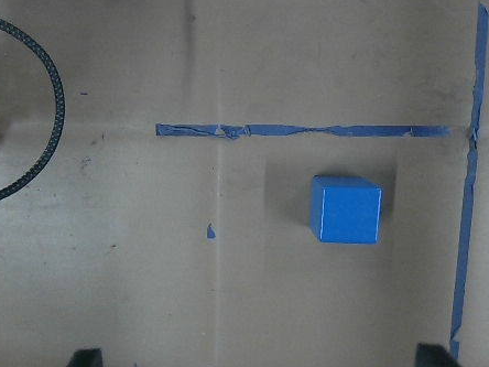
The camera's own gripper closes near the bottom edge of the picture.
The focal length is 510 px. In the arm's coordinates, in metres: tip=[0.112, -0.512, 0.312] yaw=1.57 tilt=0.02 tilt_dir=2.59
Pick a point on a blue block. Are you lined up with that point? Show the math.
Blue block: at (344, 202)
Spot straight below the gripper: (229, 204)
Offset right in the image ≈ 0.093 m
Offset up in the image ≈ 0.007 m
Image right, in the arm's axes = (cos(yaw), sin(yaw)) = (cos(1.57), sin(1.57)) = (0.001, 1.000)
Image up, in the arm's axes = (-sin(yaw), cos(yaw)) = (-1.000, 0.001)
Move = offset right · image right + offset up · image up = 0.093 · (0.001, 1.000) + 0.007 · (-1.000, 0.001) = (-0.007, 0.093) m
Goal = tip + move = (0.112, -0.512) + (-0.007, 0.093) = (0.105, -0.419) m
Length of the move = √((-0.007)² + 0.093²) = 0.093 m
Lined up (within 0.02 m)? 0.093 ≥ 0.02, so no
